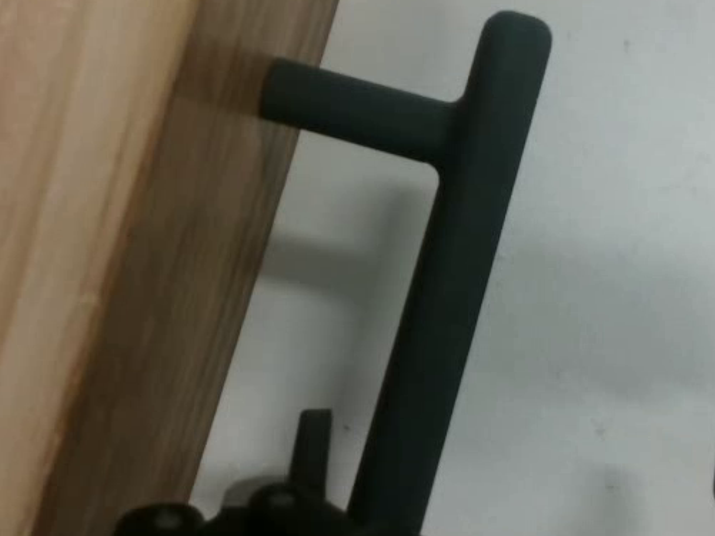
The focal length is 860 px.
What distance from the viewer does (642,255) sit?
24.8 cm

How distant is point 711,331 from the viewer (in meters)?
0.244

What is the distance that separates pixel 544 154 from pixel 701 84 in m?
0.050

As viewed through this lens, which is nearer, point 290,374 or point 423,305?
point 423,305

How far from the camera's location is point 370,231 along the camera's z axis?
25.3 cm

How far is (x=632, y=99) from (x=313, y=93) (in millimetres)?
119

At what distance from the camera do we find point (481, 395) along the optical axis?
9.63 inches

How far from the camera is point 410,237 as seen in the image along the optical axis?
0.253 meters

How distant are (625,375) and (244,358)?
109 millimetres

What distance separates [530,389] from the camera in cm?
24.4

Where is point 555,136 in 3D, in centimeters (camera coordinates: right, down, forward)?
(5.8, -3.9, 25.4)

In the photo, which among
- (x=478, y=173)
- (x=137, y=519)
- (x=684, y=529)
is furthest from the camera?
(x=684, y=529)

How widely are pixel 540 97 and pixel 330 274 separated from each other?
81 millimetres

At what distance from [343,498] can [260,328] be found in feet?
0.177

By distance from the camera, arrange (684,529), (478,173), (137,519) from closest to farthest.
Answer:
(137,519)
(478,173)
(684,529)

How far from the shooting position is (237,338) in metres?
0.250

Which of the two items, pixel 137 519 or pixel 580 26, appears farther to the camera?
pixel 580 26

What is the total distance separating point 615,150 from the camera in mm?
253

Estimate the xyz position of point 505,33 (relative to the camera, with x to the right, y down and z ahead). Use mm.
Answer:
(30, -47, 173)

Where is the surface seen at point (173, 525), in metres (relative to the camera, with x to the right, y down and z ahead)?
(-0.025, 0.036, 0.120)

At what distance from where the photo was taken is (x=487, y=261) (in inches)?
6.75

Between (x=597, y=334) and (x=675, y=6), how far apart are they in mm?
101
